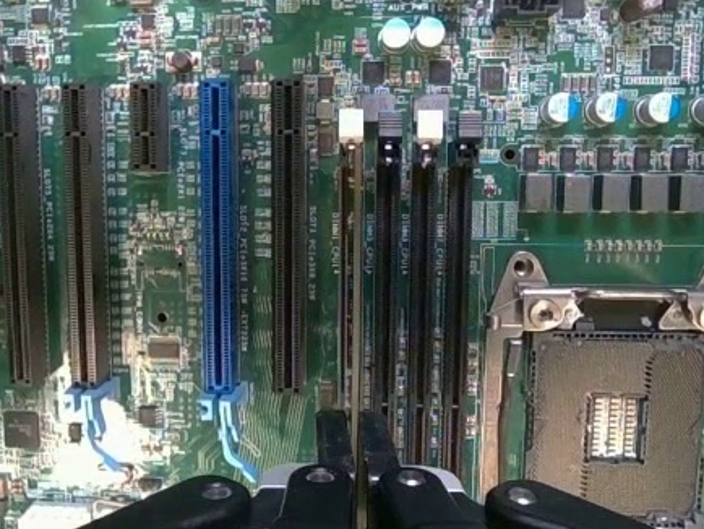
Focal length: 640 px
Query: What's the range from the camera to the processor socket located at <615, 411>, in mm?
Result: about 193 mm
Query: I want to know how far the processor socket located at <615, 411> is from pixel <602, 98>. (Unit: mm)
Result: about 90 mm
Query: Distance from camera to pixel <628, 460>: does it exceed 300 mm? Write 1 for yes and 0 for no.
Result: 0
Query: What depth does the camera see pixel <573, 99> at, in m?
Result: about 0.180 m
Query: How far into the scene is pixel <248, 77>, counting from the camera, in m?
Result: about 0.182 m
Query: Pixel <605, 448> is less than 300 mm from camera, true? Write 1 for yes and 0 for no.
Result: 1
